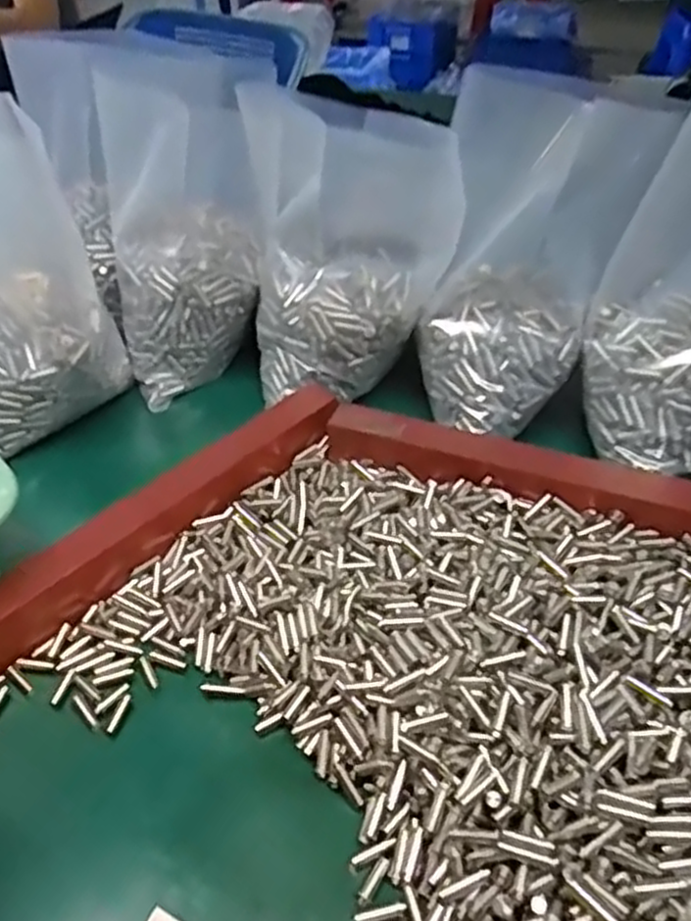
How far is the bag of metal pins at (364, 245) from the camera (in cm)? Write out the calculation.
Edges: (350, 106), (350, 401)
Real size ≈ 20.2 cm
Size in the image = 401 - 106 = 295 px
Focal length ≈ 750 px
Distance from the camera = focal length · real size / size in the image = 750 · 20.2 / 295 = 51.4 cm
